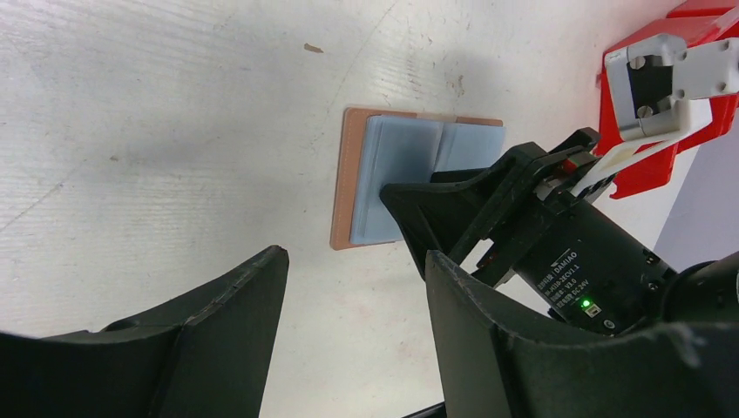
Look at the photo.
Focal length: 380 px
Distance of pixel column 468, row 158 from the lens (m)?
0.329 metres
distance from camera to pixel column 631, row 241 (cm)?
18.7 centimetres
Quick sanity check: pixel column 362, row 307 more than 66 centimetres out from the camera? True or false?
false
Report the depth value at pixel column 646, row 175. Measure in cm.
40.1 centimetres
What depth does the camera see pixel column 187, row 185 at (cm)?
21.3 centimetres
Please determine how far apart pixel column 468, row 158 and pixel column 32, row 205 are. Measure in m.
0.294 metres
